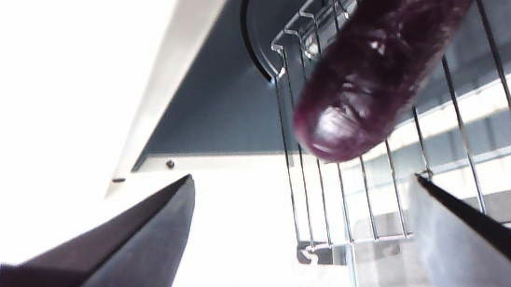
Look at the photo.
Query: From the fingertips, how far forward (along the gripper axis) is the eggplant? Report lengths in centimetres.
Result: The eggplant is 2.7 centimetres ahead.
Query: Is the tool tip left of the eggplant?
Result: yep
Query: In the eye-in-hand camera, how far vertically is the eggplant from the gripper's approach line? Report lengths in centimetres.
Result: Should be 4.4 centimetres up.
